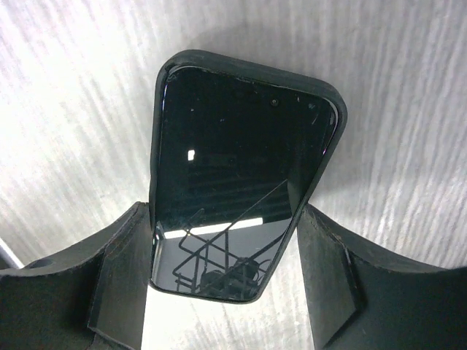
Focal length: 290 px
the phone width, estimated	7 cm.
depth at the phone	11 cm.
